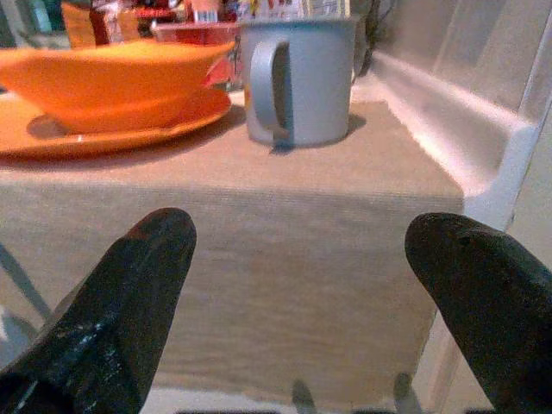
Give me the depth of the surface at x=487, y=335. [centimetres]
The camera is 7.1 cm from the surface at x=487, y=335.
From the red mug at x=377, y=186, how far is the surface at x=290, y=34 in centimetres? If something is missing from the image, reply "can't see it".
can't see it
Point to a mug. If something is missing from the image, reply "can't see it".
x=297, y=81
